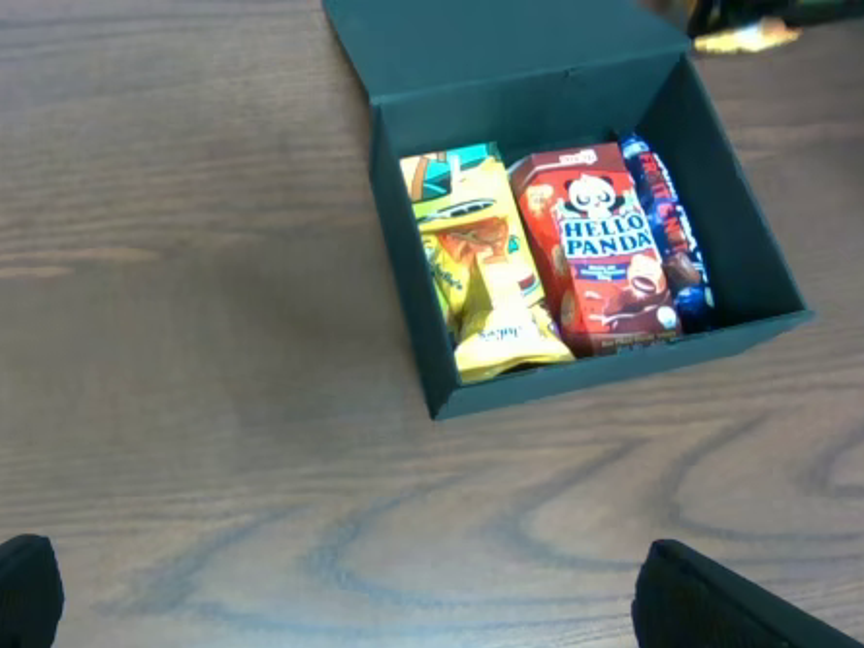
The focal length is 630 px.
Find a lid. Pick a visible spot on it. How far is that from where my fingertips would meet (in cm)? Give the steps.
Where the fingertips would meet: pixel (336, 572), depth ≈ 9.5 cm
Lid: pixel (426, 45), depth ≈ 40.8 cm
Ahead = object depth - fingertip depth = 40.8 - 9.5 = 31.3 cm
Right of the fingertips ≈ 5.5 cm
Down from the fingertips ≈ -23.1 cm
Distance = √(ahead² + right² + down²) = √(31.3² + 5.5² + (-23.1)²) = 39.3 cm
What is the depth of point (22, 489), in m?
0.386
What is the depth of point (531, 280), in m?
0.385
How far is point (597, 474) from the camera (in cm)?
38.4
